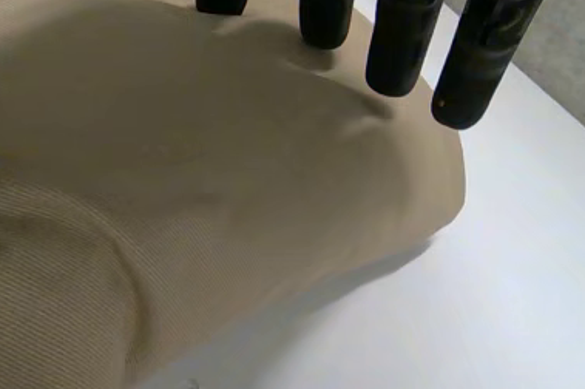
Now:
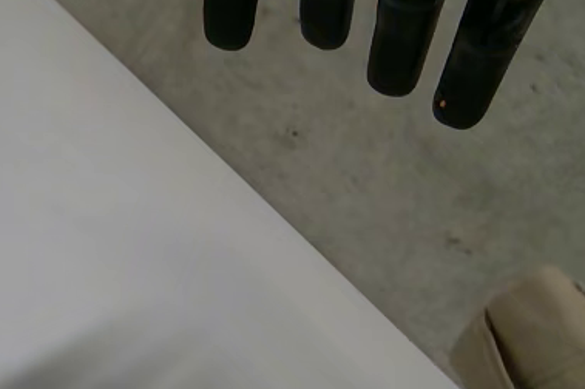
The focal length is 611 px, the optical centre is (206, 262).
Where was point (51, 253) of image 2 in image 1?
[436, 267]
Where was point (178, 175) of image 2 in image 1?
[510, 118]
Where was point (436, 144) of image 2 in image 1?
out of view
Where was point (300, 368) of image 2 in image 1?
out of view
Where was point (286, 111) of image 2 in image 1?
out of view
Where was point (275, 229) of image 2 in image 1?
out of view
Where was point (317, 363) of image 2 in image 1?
out of view
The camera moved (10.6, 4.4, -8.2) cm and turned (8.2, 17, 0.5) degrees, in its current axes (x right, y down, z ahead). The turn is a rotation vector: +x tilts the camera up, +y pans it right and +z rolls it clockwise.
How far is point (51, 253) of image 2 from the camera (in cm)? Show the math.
Match in image 1: (436, 267)
Lens distortion: small
Without the rotation = (436, 267) rotated by (-8.2, -17, -0.5) degrees = (246, 352)
Parallax in x = 246 - 51 = 195 px
Pixels from centre = 246 - 206 = 40 px
Depth = (focal length × move right - pixels from centre × move ahead) / parallax = (611 × 10.6 - 40 × (-8.2)) / 195 = (6476.6 - (-328)) / 195 = 6804.6 / 195 = 34.9 cm
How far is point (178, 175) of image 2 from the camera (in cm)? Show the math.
Match in image 1: (510, 118)
Lens distortion: small
Without the rotation = (510, 118) rotated by (-8.2, -17, -0.5) degrees = (303, 216)
Parallax in x = 303 - 178 = 125 px
Pixels from centre = 303 - 206 = 97 px
Depth = (focal length × move right - pixels from centre × move ahead) / parallax = (611 × 10.6 - 97 × (-8.2)) / 125 = (6476.6 - (-795.4)) / 125 = 7272 / 125 = 58.2 cm
